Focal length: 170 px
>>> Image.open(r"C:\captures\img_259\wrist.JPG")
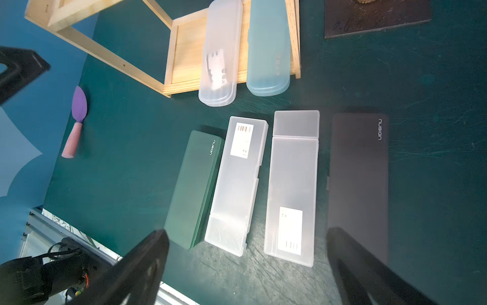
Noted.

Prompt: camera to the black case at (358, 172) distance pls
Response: I'd say 23.8 centimetres.

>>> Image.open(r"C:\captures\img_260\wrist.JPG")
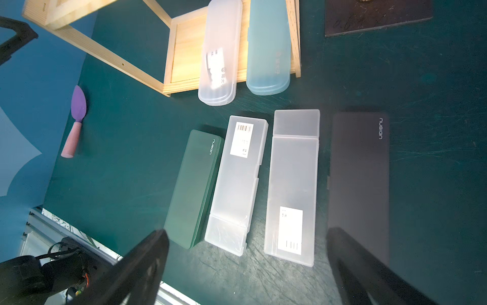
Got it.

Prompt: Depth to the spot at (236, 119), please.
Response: Close to 31.5 centimetres.

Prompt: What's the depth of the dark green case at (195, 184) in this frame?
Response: Around 32.4 centimetres.

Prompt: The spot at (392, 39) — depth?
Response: 26.6 centimetres from the camera.

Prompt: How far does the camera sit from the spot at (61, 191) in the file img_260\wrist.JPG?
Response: Depth: 50.6 centimetres.

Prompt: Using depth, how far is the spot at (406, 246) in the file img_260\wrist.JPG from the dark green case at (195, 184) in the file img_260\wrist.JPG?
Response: Looks like 32.4 centimetres.

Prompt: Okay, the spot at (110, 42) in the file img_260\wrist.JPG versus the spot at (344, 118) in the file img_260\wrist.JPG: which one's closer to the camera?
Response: The nearer one is the spot at (344, 118) in the file img_260\wrist.JPG.

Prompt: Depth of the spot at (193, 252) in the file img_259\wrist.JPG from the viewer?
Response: Its depth is about 32.8 centimetres.

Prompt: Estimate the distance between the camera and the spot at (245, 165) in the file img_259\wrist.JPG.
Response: It's 29.7 centimetres away.

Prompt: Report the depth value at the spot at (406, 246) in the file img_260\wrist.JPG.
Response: The camera is 22.1 centimetres from the spot at (406, 246) in the file img_260\wrist.JPG.

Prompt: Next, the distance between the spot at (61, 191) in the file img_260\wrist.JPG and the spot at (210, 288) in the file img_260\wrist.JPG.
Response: roughly 53.3 centimetres

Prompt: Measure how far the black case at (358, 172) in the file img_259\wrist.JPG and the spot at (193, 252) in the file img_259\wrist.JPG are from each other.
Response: About 31.4 centimetres apart.

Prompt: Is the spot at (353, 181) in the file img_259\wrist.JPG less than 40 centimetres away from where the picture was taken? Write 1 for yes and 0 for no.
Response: 1

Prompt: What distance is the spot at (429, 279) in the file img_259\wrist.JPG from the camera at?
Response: Looks like 20.9 centimetres.

